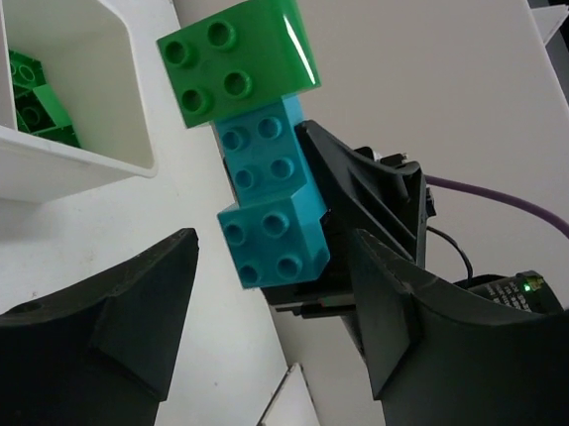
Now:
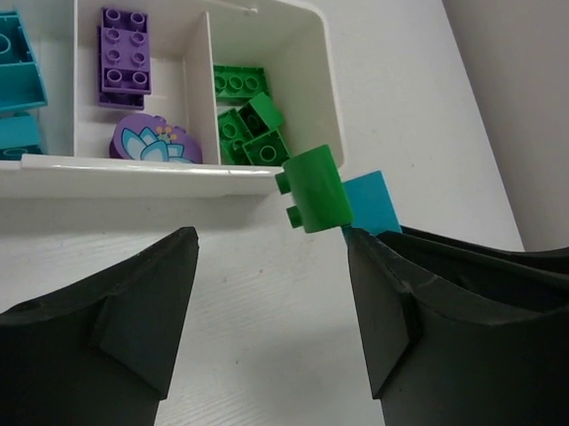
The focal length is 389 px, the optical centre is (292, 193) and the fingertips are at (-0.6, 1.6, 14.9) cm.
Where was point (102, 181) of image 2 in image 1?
out of view
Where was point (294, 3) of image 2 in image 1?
[103, 2]
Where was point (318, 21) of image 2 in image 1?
[123, 29]
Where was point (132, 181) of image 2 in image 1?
out of view
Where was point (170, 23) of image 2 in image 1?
out of view
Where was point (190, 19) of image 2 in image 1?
out of view
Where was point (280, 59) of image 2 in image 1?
[65, 57]
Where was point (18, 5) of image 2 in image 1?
out of view
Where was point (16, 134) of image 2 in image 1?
out of view
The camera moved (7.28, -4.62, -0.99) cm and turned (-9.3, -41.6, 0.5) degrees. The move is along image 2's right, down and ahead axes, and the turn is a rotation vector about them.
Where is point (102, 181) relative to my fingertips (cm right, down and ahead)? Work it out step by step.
Same point in image 1: out of view, so can't triangulate
Depth ≈ 22.6 cm
Right of the camera = (x − centre x) × depth ÷ focal length = (102 − 292) × 22.6 ÷ 389 = -11.0 cm
Down from the camera = (y − centre y) × depth ÷ focal length = (181 − 193) × 22.6 ÷ 389 = -0.7 cm
Offset = (right, down, depth) − fingertips = (-11.0, -0.7, 22.6) − (-0.6, 1.6, 14.9) = (-10.4, -2.3, 7.7) cm
Between the fingers? no
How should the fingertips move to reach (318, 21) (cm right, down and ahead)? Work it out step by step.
Same point in image 1: (123, 29)
Lens distortion: small
Corrected for the turn = (123, 29) rotated by (9.3, 41.6, -0.5) degrees = (417, -45)
Shift in x = 417 − 318 = 99 px
Pixels from centre = 417 − 292 = 125 px
Depth = (focal length × move right − pixels from centre × move ahead) ÷ shift = (389 × 7.28 − 125 × (-0.99)) ÷ 99 = (2831.92 − (-123.75)) ÷ 99 = 2955.67 ÷ 99 = 29.9 cm
Right of the camera = (x − centre x) × depth ÷ focal length = (318 − 292) × 29.9 ÷ 389 = 2.0 cm
Down from the camera = (y − centre y) × depth ÷ focal length = (21 − 193) × 29.9 ÷ 389 = -13.2 cm
Offset = (right, down, depth) − fingertips = (2.0, -13.2, 29.9) − (-0.6, 1.6, 14.9) = (2.6, -14.8, 15.0) cm
Between the fingers? no
